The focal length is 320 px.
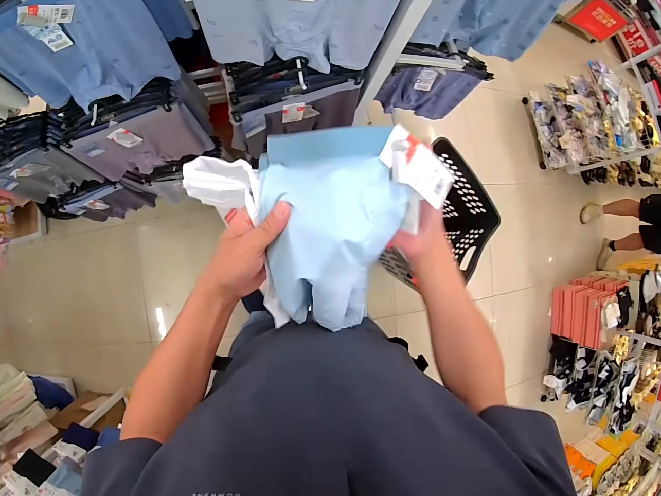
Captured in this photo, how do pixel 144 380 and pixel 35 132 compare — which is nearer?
pixel 144 380

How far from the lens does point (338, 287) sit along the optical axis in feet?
1.129

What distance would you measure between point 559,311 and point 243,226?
6.626 feet

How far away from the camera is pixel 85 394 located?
3.859ft

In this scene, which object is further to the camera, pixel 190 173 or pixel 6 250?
pixel 6 250

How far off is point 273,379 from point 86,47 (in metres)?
0.557

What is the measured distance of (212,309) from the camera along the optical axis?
320mm

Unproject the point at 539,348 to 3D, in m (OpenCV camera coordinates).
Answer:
(1.337, 0.582, 1.587)

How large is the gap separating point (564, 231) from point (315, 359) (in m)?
1.964

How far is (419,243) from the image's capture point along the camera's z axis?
382 mm

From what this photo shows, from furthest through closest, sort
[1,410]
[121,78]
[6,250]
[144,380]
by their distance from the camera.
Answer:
[6,250]
[1,410]
[121,78]
[144,380]

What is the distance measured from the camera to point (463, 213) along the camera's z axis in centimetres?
119.5

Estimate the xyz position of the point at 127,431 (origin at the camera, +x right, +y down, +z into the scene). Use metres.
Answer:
(-0.229, 0.219, 0.270)

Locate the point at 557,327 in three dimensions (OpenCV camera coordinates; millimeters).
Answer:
(1461, 453, 1568)

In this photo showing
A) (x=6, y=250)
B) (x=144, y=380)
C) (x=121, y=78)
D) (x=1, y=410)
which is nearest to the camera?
(x=144, y=380)

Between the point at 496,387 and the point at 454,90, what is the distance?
0.745 m

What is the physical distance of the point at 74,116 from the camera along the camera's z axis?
47.8 centimetres

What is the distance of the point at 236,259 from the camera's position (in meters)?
0.299

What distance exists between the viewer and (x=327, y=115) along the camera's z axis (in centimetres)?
69.5

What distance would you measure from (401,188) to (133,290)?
4.700 ft

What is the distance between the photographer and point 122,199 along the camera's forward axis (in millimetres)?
968

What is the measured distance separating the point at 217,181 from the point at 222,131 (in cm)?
71.0

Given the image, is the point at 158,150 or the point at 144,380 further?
the point at 158,150
